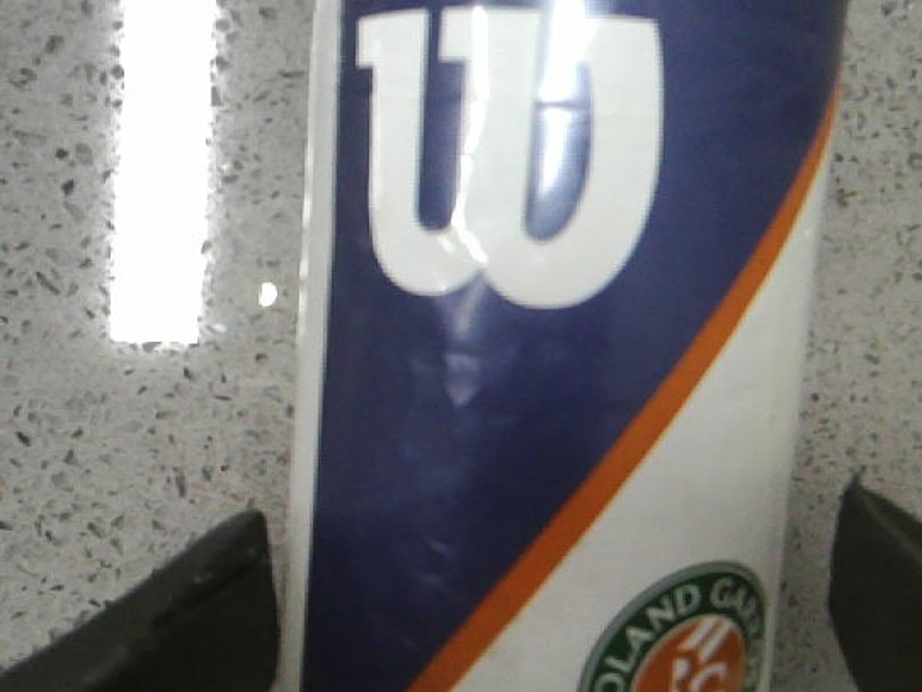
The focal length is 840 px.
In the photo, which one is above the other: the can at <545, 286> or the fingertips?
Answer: the can at <545, 286>
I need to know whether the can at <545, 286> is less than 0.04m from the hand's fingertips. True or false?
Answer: false
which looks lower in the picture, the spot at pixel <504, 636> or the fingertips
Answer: the spot at pixel <504, 636>
